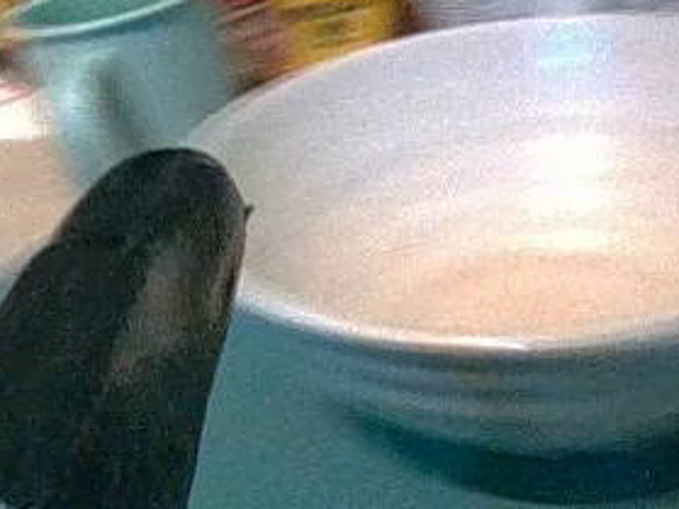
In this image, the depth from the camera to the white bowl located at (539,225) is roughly 10.1 in.
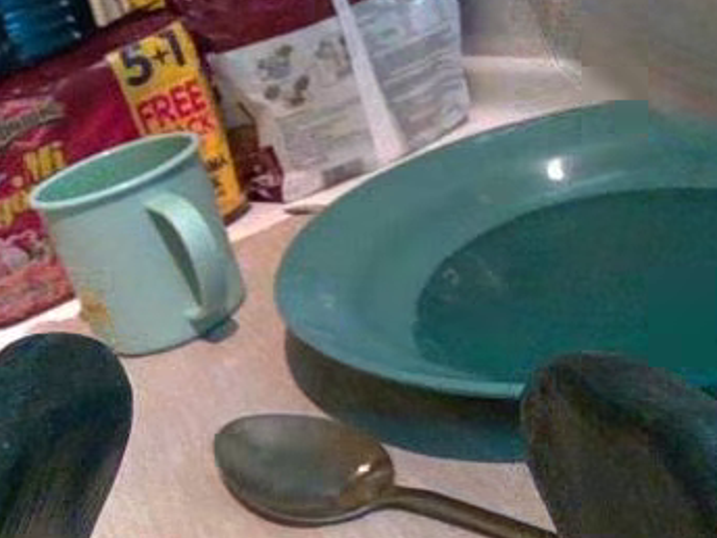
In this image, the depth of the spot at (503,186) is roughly 15.2 in.
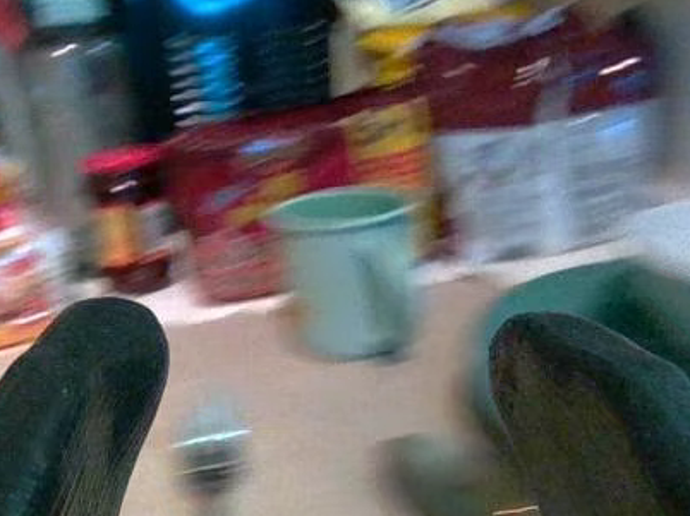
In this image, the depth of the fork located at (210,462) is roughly 11.7 in.
